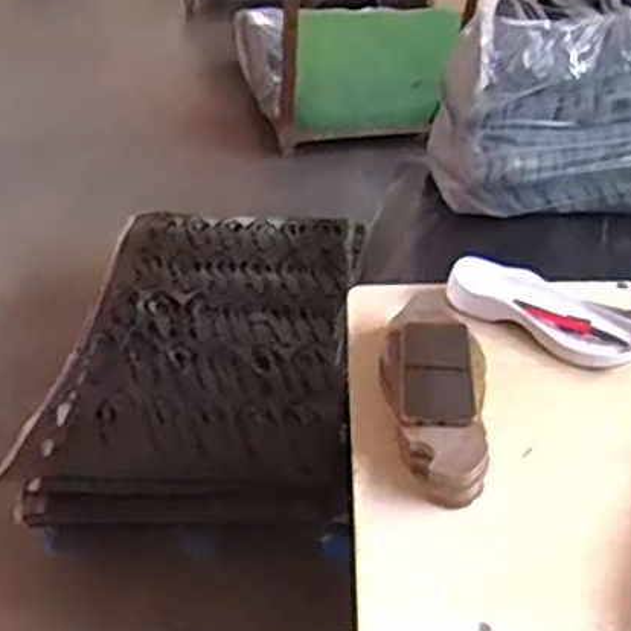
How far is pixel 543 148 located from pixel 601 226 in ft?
0.648

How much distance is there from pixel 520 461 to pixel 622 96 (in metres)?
0.910

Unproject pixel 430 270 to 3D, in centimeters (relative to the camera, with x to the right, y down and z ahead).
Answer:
(22.5, -8.8, 173.1)

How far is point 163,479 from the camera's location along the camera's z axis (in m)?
1.498

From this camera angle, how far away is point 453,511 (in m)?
0.837

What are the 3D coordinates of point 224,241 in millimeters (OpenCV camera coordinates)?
(-199, -167, 2033)

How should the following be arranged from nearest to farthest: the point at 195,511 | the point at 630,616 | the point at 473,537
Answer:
the point at 630,616 < the point at 473,537 < the point at 195,511

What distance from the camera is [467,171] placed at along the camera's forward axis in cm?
167.9

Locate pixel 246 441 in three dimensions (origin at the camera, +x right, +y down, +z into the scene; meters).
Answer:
(-0.112, 0.207, 1.522)

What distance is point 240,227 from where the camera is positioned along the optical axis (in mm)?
2076

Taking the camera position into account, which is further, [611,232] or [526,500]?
[611,232]

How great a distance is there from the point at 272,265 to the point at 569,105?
28.26 inches

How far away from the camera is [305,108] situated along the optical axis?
9.269 ft

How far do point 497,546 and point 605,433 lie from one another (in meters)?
0.186

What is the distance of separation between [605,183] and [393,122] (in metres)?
1.173

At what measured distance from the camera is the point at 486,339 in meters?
1.028

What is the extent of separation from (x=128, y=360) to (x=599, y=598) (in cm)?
110.4

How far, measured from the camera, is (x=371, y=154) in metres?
2.703

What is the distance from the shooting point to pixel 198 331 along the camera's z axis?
1.755 metres

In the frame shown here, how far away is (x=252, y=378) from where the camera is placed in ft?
5.416

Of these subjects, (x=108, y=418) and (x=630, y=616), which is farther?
(x=108, y=418)

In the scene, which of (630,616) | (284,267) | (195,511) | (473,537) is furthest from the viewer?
(284,267)

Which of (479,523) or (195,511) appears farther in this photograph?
(195,511)
